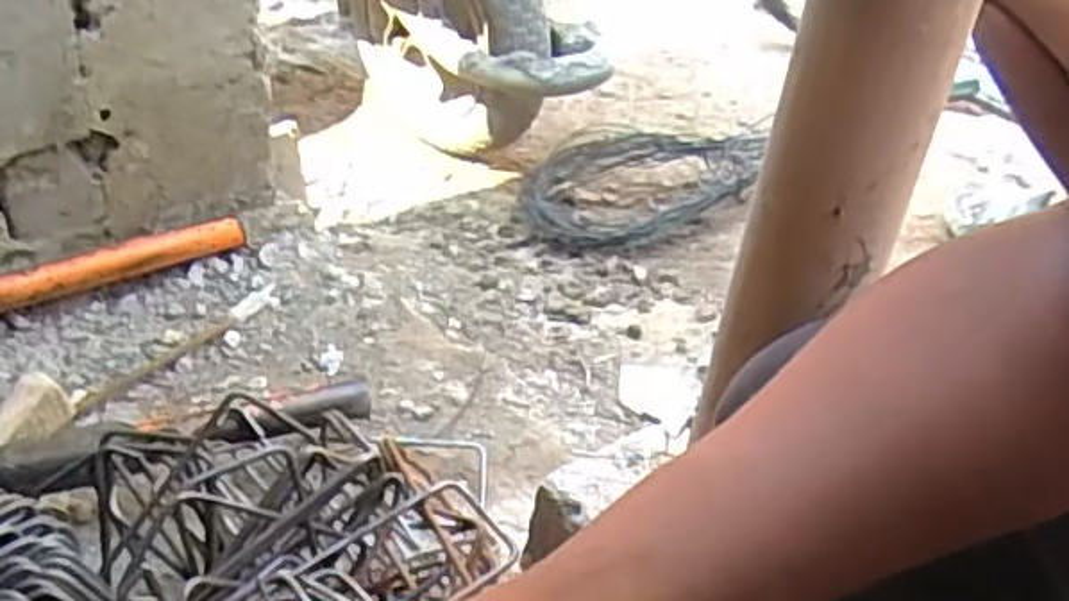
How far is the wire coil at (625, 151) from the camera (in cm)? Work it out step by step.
Edges: (518, 199), (757, 177)
True size ~ 30.8 cm
Size in the image = sqrt((757 - 518)**2 + (199 - 177)**2) = 240 px
Focal length ~ 1040 px
Distance from the camera = focal length * true size / size in the image = 1040 * 30.8 / 240 = 133.5 cm
